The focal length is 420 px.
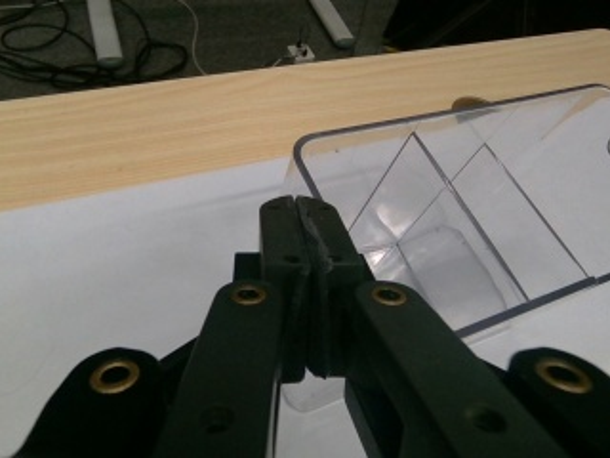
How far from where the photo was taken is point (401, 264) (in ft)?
0.74

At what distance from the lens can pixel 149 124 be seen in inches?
10.19

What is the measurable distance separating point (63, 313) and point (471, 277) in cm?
20.3

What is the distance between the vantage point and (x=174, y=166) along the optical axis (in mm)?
247

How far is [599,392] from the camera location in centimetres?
6.1

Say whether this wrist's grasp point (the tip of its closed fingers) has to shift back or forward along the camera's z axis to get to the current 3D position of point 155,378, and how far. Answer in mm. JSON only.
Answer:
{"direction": "back", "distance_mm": 54}

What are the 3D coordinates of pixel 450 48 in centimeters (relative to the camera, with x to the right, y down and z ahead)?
(12.8, -16.0, 37.8)

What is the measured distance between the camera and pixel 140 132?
0.25m

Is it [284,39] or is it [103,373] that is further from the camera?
[284,39]

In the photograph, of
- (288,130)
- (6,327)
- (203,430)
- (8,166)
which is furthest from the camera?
(288,130)

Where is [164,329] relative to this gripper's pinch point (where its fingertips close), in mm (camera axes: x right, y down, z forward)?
(-61, 42, 65)

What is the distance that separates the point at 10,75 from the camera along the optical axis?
40.53 inches

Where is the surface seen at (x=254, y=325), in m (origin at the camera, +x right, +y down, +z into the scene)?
(-0.008, 0.016, 0.067)

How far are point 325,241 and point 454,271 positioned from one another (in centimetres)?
15.8

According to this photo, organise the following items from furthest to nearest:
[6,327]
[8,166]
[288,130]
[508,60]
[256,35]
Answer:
[256,35] → [508,60] → [288,130] → [8,166] → [6,327]

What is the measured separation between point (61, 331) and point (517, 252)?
0.780 ft

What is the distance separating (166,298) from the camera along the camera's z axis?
7.26 inches

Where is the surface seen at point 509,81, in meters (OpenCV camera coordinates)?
(0.174, -0.126, 0.369)

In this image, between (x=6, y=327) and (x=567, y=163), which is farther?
(x=567, y=163)

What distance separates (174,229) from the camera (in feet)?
0.67

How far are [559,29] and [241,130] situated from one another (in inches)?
46.29

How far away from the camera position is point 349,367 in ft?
0.28

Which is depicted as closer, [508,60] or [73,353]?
[73,353]

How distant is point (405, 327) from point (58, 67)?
51.63 inches

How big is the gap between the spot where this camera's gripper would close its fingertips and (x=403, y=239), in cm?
13.3

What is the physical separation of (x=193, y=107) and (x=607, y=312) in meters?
0.27

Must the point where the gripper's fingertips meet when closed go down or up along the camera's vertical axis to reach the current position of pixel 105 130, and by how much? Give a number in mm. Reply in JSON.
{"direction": "up", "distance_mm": 64}
